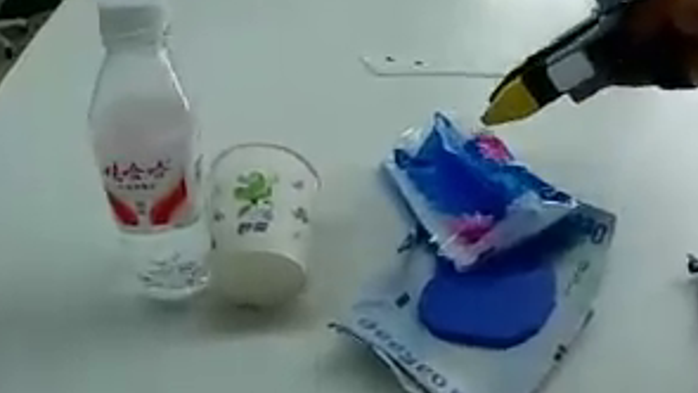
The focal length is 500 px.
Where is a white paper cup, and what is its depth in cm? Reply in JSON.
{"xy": [261, 200], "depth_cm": 26.7}
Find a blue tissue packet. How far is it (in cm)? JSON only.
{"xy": [462, 181], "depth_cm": 35.1}
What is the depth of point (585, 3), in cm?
101.8
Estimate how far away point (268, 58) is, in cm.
53.5
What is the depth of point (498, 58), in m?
0.634
